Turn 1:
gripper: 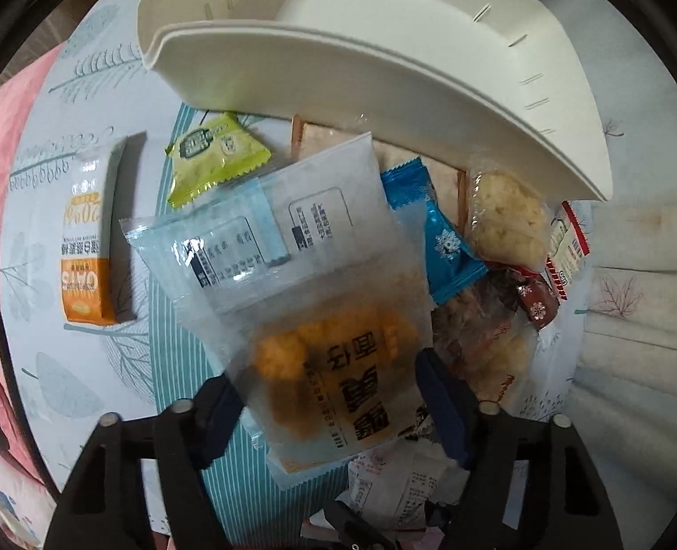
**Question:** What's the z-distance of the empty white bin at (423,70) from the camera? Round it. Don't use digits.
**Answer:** Three inches

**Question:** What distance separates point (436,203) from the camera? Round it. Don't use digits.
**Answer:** Five inches

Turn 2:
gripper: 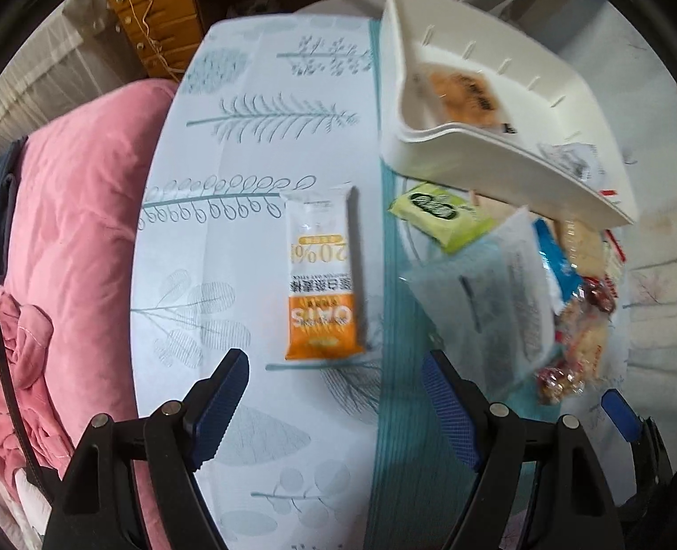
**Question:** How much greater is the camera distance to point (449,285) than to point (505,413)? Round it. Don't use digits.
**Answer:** Four inches

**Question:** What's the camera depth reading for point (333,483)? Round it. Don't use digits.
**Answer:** Seven inches

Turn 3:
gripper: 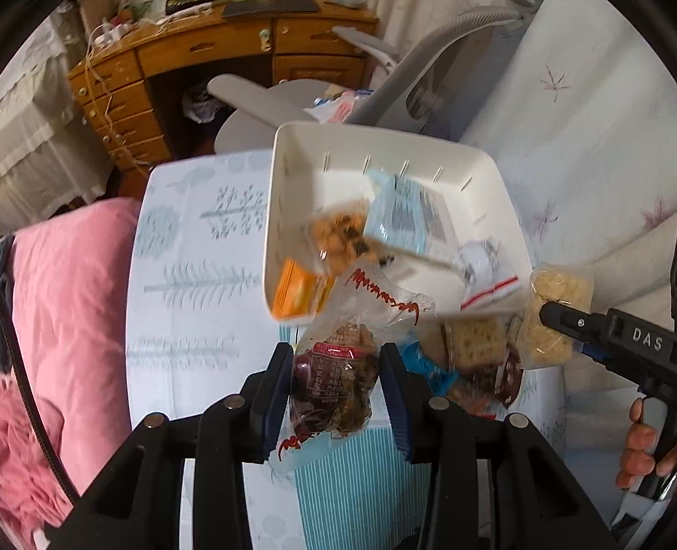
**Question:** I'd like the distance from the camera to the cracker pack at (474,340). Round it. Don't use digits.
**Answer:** Twelve inches

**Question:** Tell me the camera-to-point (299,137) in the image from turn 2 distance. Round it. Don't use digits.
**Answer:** Eight inches

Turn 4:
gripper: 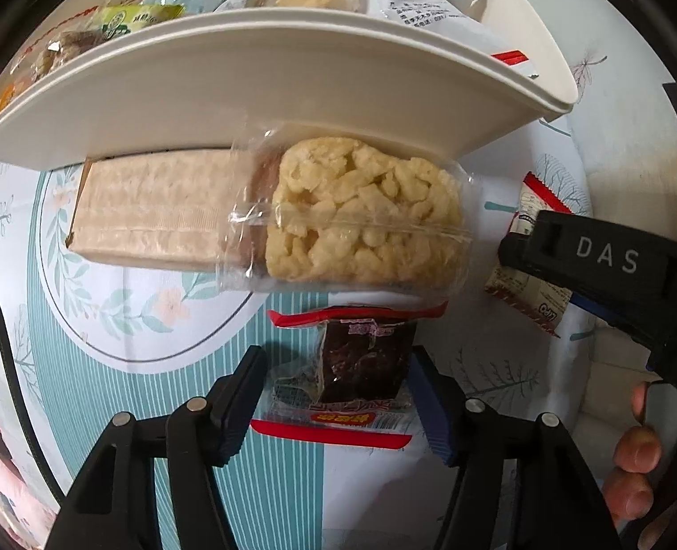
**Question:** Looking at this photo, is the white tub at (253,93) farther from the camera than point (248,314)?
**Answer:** Nope

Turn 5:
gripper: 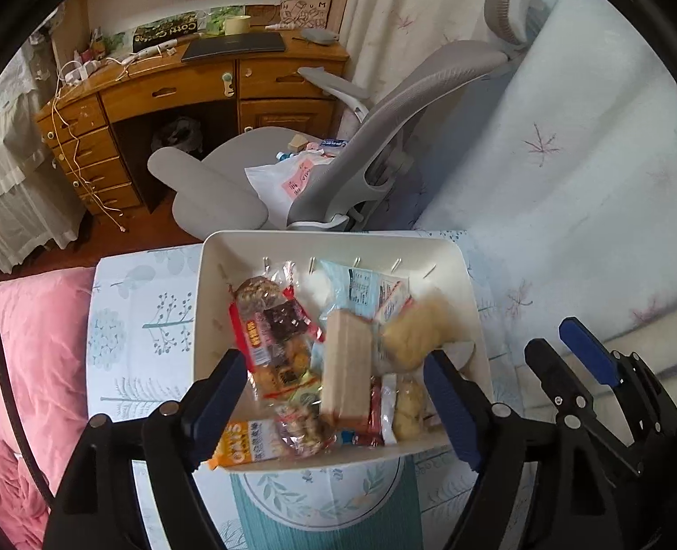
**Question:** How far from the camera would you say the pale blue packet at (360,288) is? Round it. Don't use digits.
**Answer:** Thirteen inches

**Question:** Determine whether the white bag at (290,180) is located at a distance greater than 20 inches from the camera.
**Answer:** Yep

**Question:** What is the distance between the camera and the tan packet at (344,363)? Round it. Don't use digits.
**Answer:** Ten inches

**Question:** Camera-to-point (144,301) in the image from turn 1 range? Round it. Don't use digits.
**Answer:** Five inches

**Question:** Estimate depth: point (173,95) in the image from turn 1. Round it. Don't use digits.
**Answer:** Five inches

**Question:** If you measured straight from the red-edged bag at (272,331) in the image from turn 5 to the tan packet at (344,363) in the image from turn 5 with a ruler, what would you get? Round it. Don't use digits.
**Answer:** Three inches

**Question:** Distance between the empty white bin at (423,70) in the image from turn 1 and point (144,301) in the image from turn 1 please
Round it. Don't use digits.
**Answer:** Seven inches

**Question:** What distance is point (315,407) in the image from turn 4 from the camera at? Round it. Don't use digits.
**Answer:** Four inches

